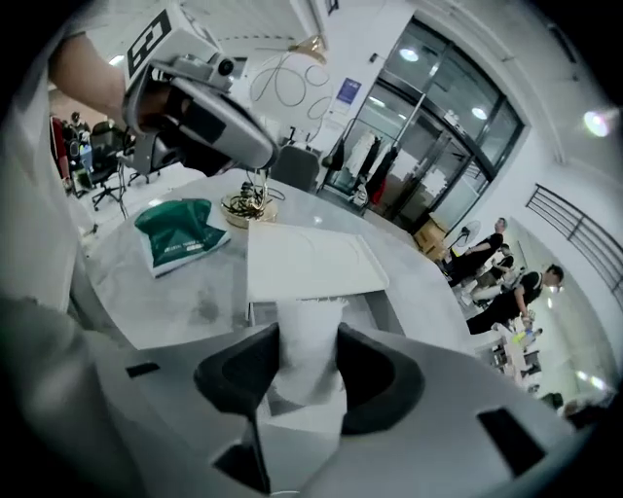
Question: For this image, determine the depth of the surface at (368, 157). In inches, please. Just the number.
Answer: 83.1

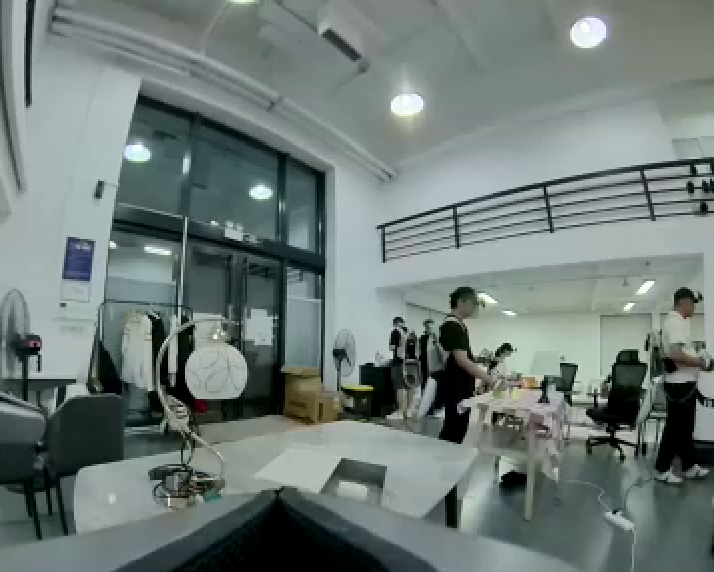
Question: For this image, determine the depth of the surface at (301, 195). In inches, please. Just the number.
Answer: 203.9

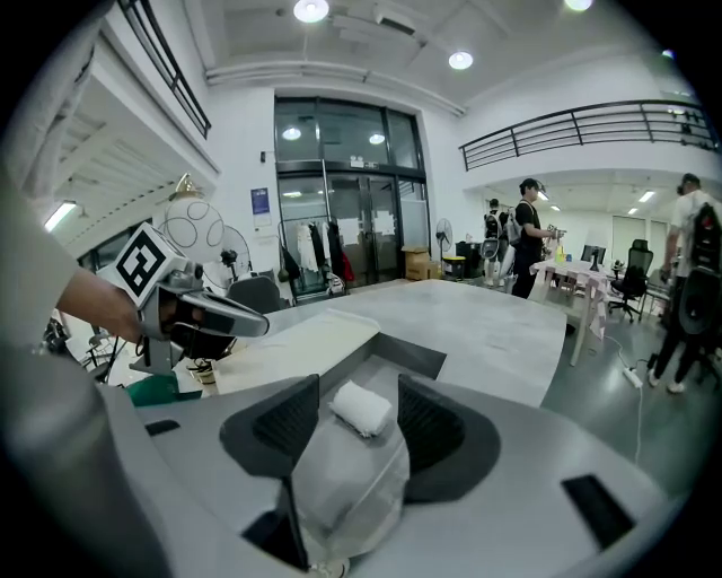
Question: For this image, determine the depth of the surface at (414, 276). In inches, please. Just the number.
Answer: 142.6

